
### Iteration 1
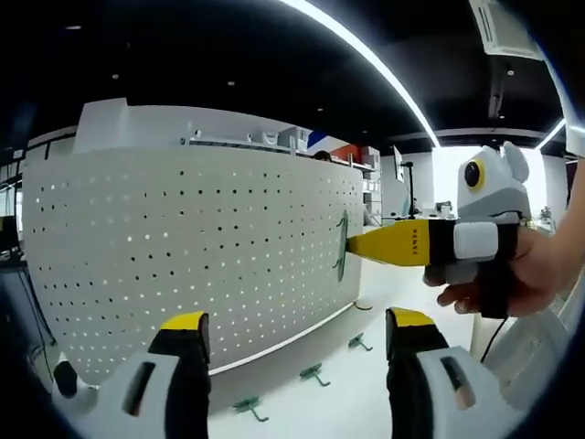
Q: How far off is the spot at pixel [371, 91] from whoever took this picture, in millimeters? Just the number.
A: 2424
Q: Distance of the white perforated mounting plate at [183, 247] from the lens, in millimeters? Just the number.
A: 223
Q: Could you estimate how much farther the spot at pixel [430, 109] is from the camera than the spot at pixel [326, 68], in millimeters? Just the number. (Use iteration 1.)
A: 750
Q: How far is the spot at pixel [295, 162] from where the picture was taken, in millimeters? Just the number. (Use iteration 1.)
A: 333

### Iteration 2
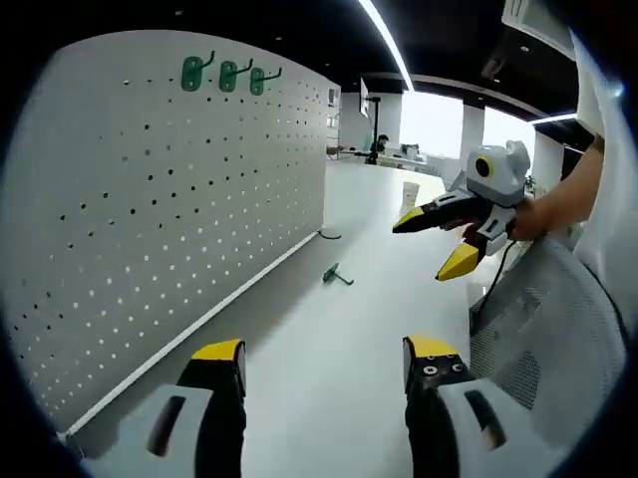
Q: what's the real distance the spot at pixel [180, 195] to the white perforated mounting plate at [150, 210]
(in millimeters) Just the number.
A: 40
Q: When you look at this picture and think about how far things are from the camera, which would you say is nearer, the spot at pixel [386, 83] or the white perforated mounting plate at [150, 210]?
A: white perforated mounting plate at [150, 210]

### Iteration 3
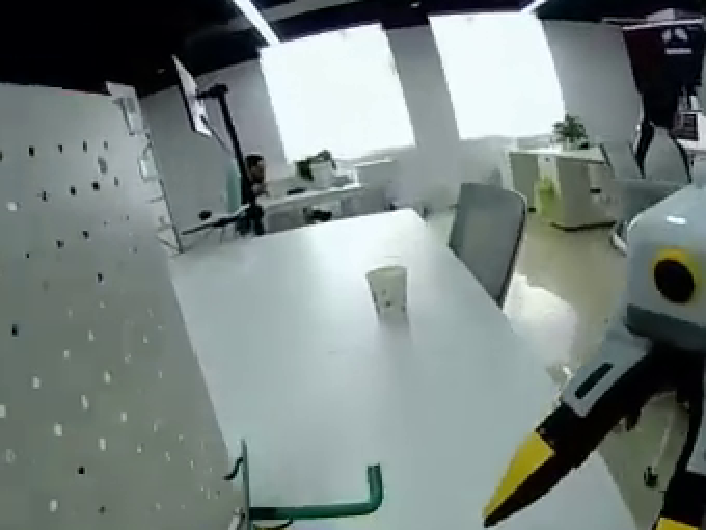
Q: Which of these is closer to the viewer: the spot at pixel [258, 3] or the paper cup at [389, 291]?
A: paper cup at [389, 291]
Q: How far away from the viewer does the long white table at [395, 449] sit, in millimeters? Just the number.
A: 424
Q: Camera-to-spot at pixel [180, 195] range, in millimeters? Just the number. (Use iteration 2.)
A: 188
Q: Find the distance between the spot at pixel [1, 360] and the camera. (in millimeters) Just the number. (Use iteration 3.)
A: 130
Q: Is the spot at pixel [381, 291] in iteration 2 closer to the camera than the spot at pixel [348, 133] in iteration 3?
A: Yes
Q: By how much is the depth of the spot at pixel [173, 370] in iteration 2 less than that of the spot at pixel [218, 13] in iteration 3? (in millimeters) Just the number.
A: 3841
